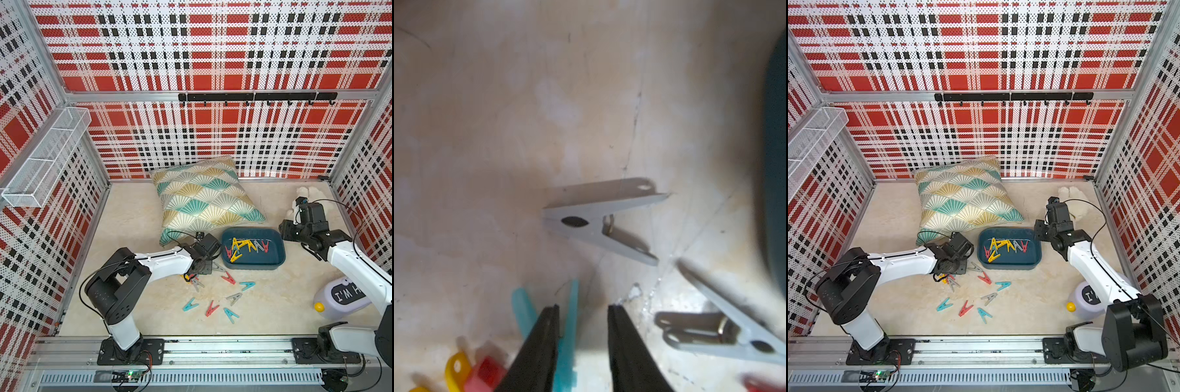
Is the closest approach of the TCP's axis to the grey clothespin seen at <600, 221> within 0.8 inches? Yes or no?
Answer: No
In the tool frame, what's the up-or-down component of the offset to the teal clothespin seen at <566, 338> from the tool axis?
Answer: Down by 0.6 inches
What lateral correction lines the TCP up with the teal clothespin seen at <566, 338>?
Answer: Left by 0.3 inches
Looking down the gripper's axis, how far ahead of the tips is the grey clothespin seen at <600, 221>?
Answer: 0.7 inches
